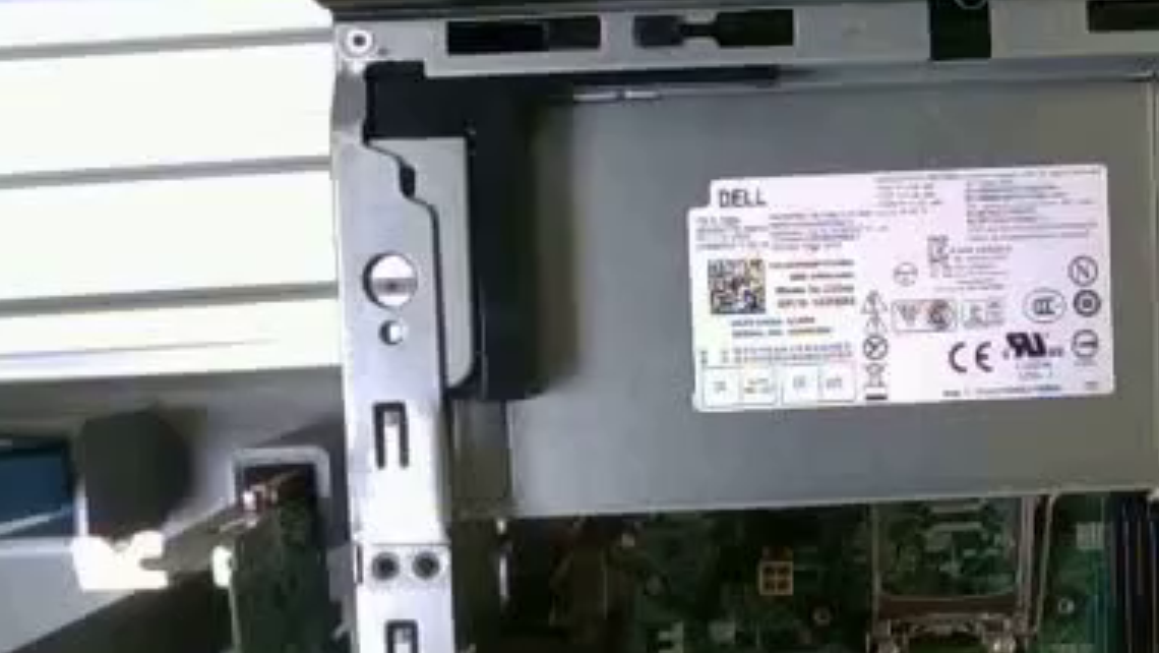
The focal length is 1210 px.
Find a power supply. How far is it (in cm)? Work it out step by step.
Position in the image: (837, 294)
Edges: (840, 75), (857, 499)
Size in pixels = sqrt((857 - 840)^2 + (499 - 75)^2) = 424 px
Actual size ≈ 7.8 cm
Depth = focal length * actual size / size in pixels = 1210 * 7.8 / 424 = 22.3 cm
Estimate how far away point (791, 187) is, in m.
0.222
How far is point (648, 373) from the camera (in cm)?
22.3
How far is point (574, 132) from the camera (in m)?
0.221
